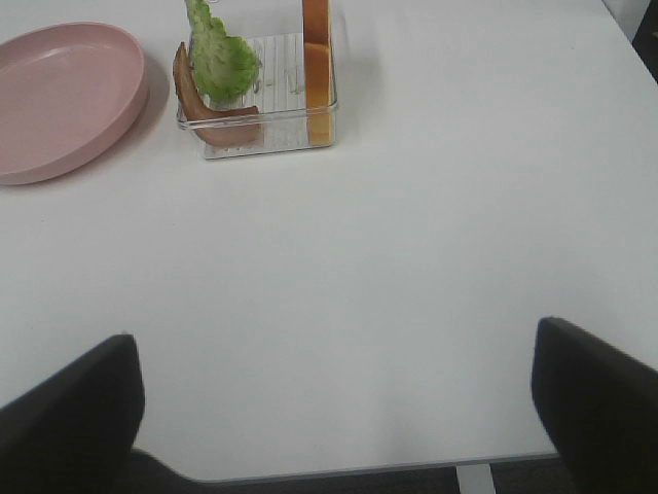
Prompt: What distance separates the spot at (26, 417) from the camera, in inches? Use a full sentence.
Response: From where the picture was taken, the spot at (26, 417) is about 3.3 in away.

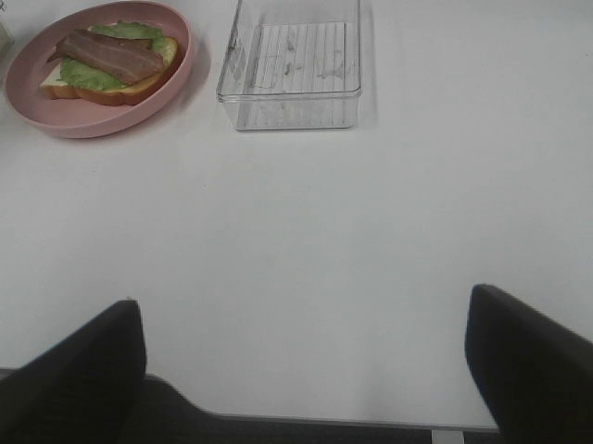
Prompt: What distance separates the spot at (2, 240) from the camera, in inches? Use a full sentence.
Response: From where the picture was taken, the spot at (2, 240) is about 16.0 in away.

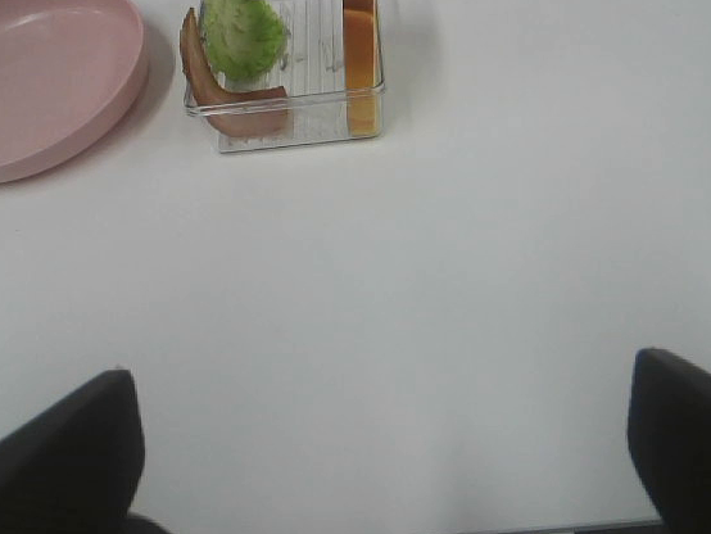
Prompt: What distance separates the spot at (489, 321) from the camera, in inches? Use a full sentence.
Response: From where the picture was taken, the spot at (489, 321) is about 14.1 in away.

